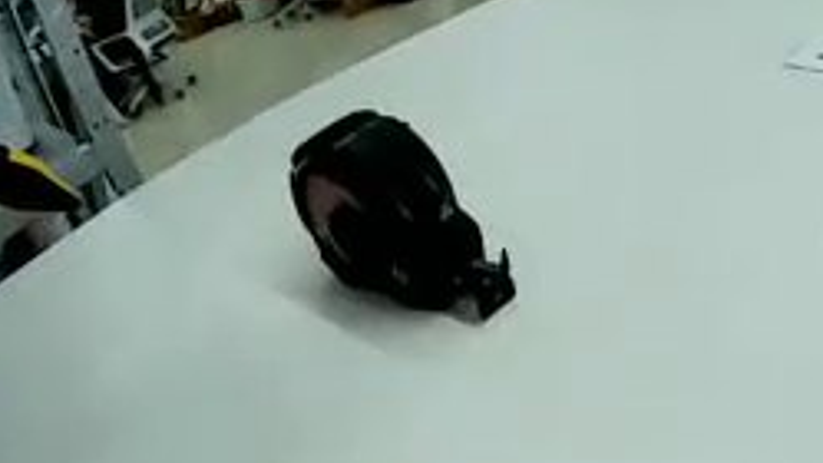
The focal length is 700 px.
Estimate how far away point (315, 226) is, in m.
0.36
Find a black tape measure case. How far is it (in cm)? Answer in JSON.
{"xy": [375, 196], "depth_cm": 31.0}
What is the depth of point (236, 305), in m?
0.38
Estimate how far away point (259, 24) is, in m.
5.19
